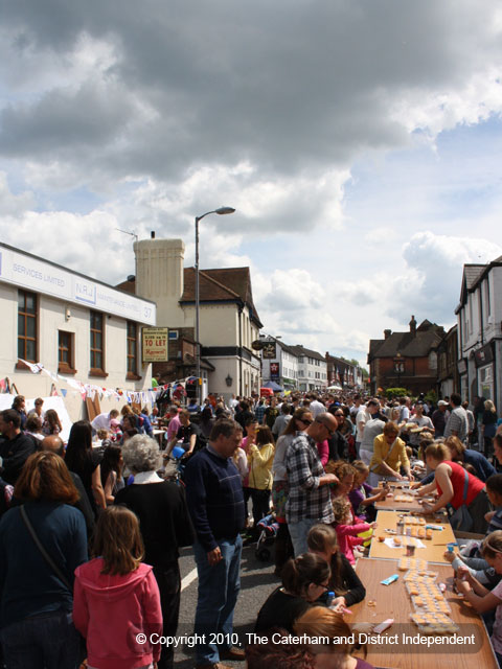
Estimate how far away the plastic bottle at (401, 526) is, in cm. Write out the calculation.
Edge pixels: (400, 515), (400, 535)
Physical size ≈ 22.5 cm
Apparent size = 535 - 515 = 20 px
Focal length ≈ 550 px
Depth = focal length * physical size / apparent size = 550 * 22.5 / 20 = 618.8 cm
